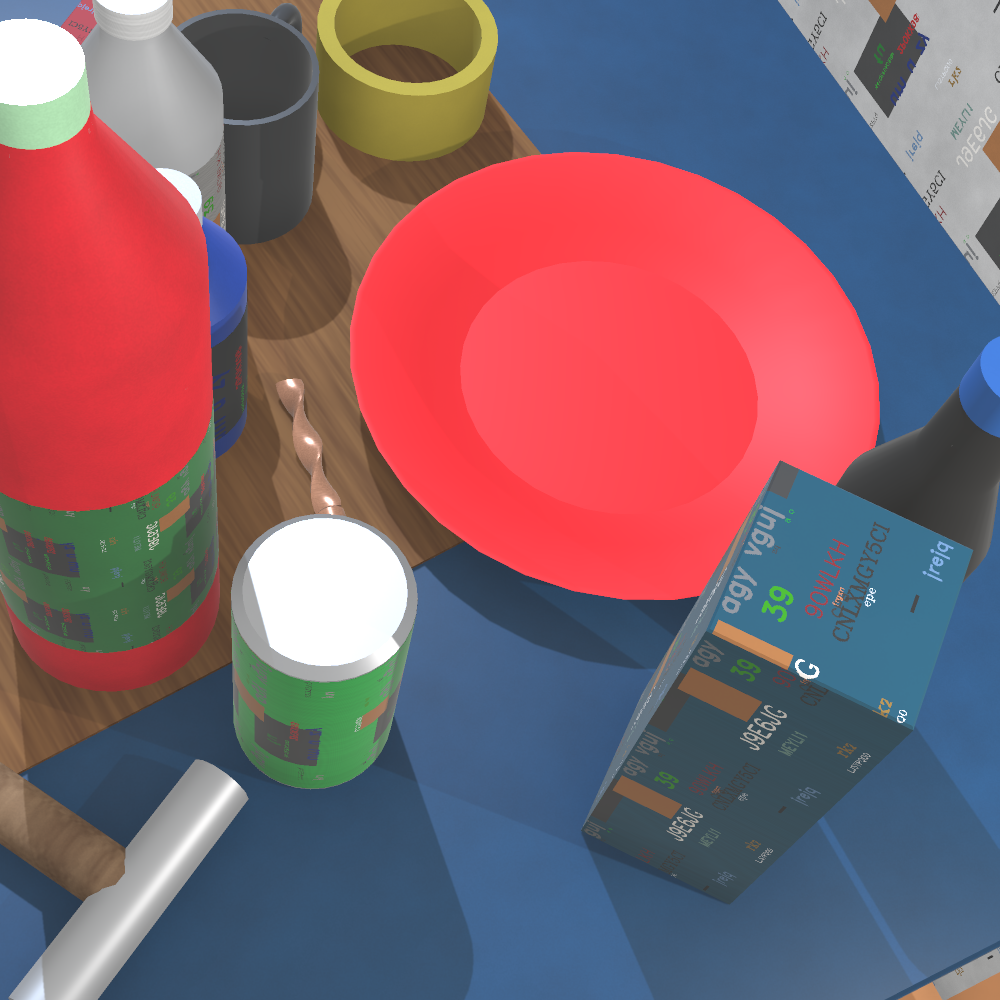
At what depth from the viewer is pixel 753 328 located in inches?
30.07

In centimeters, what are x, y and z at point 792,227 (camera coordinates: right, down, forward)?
(15.7, -14.7, 81.3)

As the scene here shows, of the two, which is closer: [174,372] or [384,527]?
[174,372]

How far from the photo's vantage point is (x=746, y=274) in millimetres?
774

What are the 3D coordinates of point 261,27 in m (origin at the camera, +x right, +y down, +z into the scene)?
(-0.114, -0.225, 0.720)

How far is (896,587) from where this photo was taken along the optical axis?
1.555ft

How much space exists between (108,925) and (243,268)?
0.857 feet

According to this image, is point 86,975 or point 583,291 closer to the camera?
point 86,975

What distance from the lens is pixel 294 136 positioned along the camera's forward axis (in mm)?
703

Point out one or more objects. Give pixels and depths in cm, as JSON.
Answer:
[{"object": "box", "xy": [780, 684], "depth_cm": 46.4}, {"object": "can", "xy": [319, 647], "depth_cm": 52.2}]

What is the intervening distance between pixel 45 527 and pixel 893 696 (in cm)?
28.0

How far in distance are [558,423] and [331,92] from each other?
214mm

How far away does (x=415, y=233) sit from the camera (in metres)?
0.743

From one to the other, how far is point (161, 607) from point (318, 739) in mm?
79

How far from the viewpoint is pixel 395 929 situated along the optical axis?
0.599 meters

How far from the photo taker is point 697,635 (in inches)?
19.12

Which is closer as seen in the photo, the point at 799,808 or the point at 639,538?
the point at 799,808

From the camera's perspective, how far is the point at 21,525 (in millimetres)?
510
